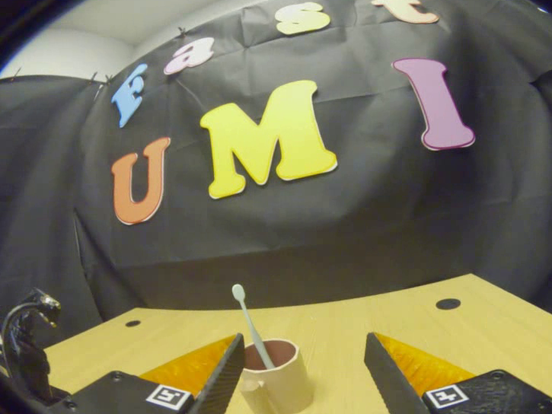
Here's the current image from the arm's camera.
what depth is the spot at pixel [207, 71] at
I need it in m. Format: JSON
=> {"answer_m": 0.748}
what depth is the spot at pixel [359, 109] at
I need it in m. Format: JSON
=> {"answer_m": 0.553}
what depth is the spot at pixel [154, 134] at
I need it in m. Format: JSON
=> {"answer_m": 0.786}
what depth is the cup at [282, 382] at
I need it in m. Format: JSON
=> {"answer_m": 0.195}
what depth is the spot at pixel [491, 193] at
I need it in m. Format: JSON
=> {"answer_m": 0.428}
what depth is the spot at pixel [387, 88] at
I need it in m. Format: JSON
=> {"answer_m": 0.521}
